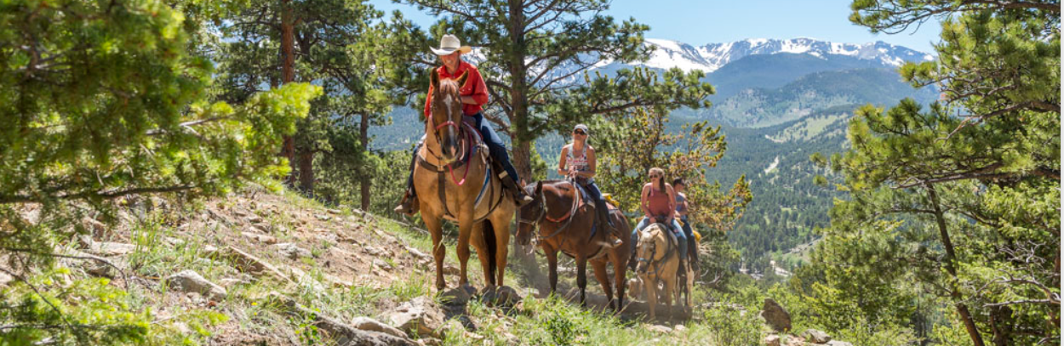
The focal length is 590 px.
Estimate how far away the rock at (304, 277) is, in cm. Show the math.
Opposite edges: (287, 268), (325, 290)
Real span ≈ 36.3 cm
Span in the image = sqrt((325 - 287)^2 + (290 - 268)^2) = 44 px
Depth = focal length * real span / span in the image = 590 * 36.3 / 44 = 486.8 cm
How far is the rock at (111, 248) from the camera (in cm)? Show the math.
Opposite edges: (88, 248), (136, 248)
Real span ≈ 35.8 cm
Span in the image = 136 - 88 = 48 px
Depth = focal length * real span / span in the image = 590 * 35.8 / 48 = 440.0 cm
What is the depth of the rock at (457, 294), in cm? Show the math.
Opposite edges: (438, 299), (477, 293)
Real span ≈ 40.2 cm
Span in the image = sqrt((477 - 438)^2 + (299 - 293)^2) = 39 px
Depth = focal length * real span / span in the image = 590 * 40.2 / 39 = 608.2 cm
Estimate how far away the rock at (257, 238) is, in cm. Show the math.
Opposite edges: (240, 233), (277, 241)
Real span ≈ 41.2 cm
Span in the image = sqrt((277 - 240)^2 + (241 - 233)^2) = 38 px
Depth = focal length * real span / span in the image = 590 * 41.2 / 38 = 639.7 cm
